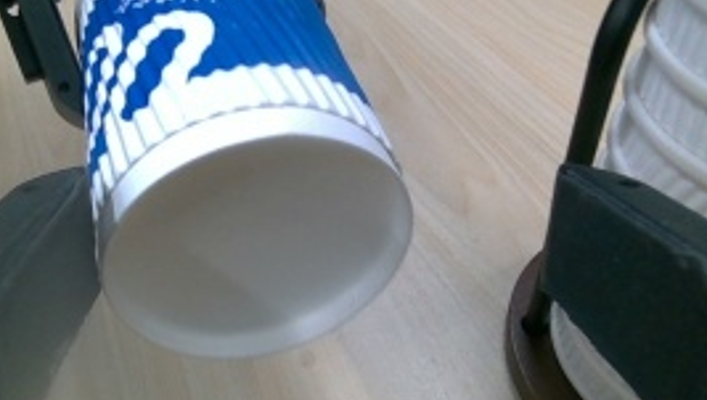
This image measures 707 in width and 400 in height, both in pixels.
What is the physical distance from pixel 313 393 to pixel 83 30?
13.7 centimetres

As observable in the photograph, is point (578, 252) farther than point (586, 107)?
No

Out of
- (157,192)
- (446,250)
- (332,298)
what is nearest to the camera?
(157,192)

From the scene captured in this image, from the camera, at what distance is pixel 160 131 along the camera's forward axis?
86 mm

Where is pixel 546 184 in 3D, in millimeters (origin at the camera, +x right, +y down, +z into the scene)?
(83, -8, 266)

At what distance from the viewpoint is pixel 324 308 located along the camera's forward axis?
0.12 m

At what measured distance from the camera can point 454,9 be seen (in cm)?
38.1

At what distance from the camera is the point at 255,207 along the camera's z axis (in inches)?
3.61

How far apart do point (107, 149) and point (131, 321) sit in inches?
1.24

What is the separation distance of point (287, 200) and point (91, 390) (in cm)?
15.0

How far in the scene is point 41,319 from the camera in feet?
0.23

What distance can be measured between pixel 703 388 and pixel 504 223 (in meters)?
0.18

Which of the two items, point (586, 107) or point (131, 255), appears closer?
point (131, 255)

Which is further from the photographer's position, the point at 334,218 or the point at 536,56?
the point at 536,56

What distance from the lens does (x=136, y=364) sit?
0.672 ft

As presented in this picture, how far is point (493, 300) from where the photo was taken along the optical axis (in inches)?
8.83

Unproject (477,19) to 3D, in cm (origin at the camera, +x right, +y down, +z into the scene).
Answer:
(7.7, -11.4, 37.0)

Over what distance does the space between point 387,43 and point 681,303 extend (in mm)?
301

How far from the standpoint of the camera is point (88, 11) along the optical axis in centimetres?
12.5

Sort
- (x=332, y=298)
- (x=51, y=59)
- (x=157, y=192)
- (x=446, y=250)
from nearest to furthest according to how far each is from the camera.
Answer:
(x=157, y=192), (x=332, y=298), (x=51, y=59), (x=446, y=250)

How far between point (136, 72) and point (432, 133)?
21.1 centimetres

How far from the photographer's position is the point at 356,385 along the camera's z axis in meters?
0.20

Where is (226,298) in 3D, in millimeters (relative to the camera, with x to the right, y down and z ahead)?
(-23, 18, 104)
